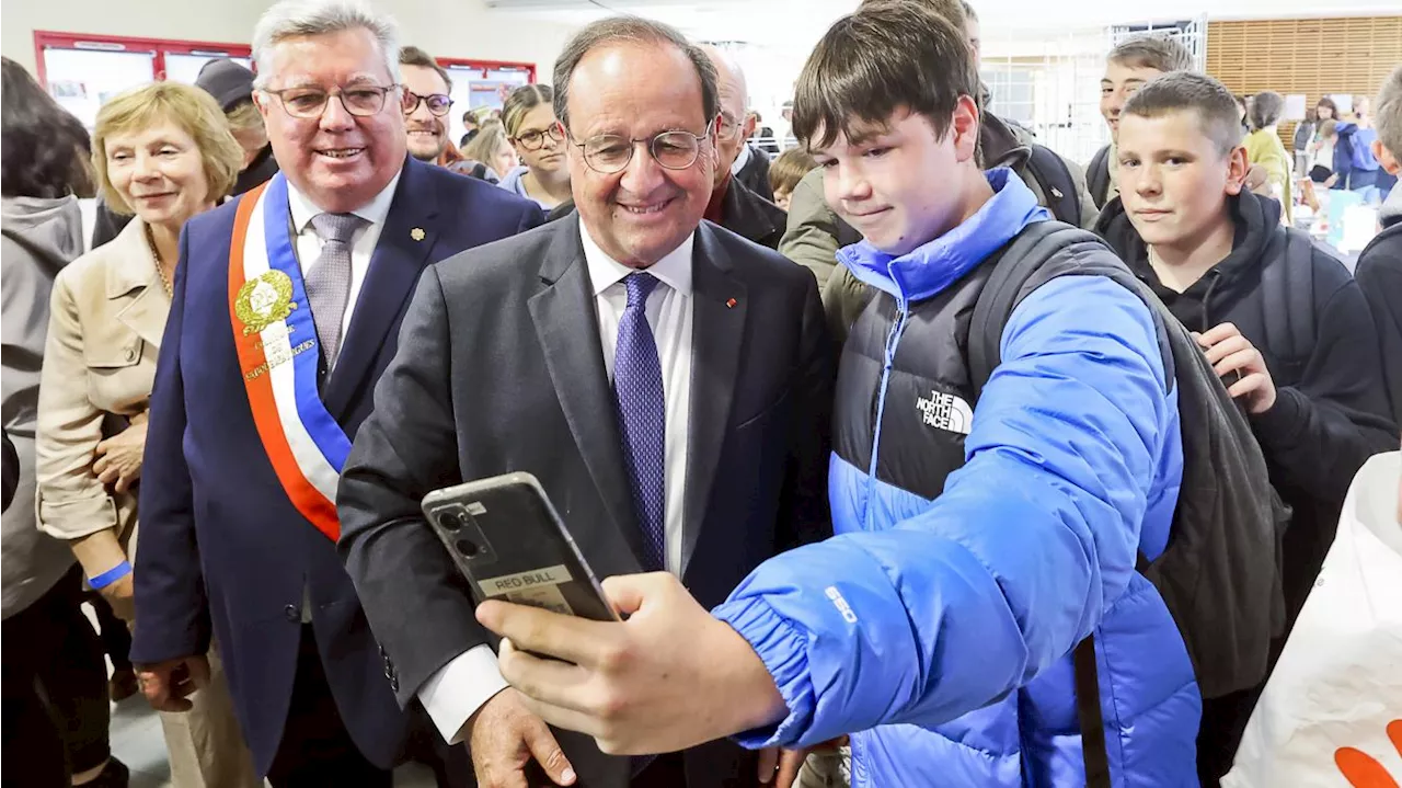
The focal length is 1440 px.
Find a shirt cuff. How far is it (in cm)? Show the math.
Pixel: (461, 691)
Opposite edges: (435, 726), (491, 647)
Size in the image = sqrt((491 - 435)^2 + (726 - 647)^2) = 97 px
Actual size: about 9.7 cm
Distance = focal length * actual size / size in the image = 1440 * 9.7 / 97 = 144.0 cm
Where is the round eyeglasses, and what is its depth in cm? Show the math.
Pixel: (657, 146)
Opposite edges: (575, 146), (700, 147)
Size in the image = sqrt((700 - 575)^2 + (147 - 146)^2) = 125 px
Actual size: about 12.8 cm
Distance = focal length * actual size / size in the image = 1440 * 12.8 / 125 = 147.5 cm
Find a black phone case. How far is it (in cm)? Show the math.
Pixel: (515, 546)
Opposite edges: (439, 490), (616, 620)
Size in the image = sqrt((616 - 439)^2 + (620 - 490)^2) = 220 px
Actual size: about 13.7 cm
Distance = focal length * actual size / size in the image = 1440 * 13.7 / 220 = 89.7 cm
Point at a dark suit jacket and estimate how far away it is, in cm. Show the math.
Pixel: (241, 495)
Opposite edges: (254, 761), (410, 159)
Size in the image = sqrt((410 - 254)^2 + (761 - 159)^2) = 622 px
Actual size: about 78.1 cm
Distance = focal length * actual size / size in the image = 1440 * 78.1 / 622 = 180.8 cm
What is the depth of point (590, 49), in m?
1.493
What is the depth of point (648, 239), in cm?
149.6
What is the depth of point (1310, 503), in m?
1.733
